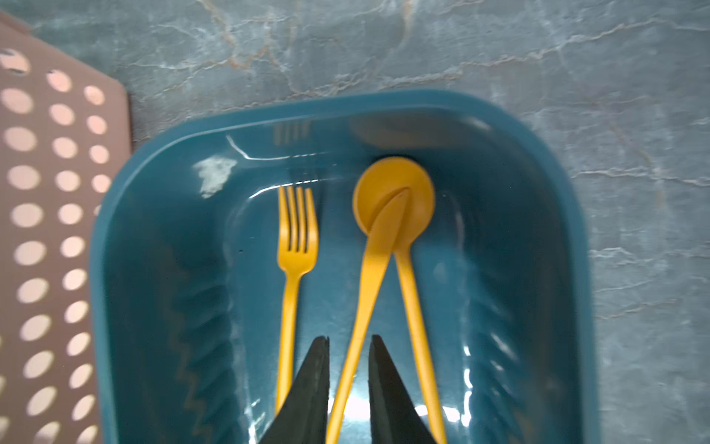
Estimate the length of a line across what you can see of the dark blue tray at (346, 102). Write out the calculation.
Real size: about 16.2 cm
Opposite edges: (90, 266), (588, 266)
Apparent size = 588 - 90 = 498 px
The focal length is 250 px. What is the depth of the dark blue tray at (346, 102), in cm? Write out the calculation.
Depth = focal length * real size / apparent size = 250 * 16.2 / 498 = 8.1 cm
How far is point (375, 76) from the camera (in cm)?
14.1
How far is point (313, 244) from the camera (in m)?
0.141
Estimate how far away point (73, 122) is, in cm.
12.2
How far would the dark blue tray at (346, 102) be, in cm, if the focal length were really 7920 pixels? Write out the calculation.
Depth = focal length * real size / apparent size = 7920 * 16.2 / 498 = 257.6 cm
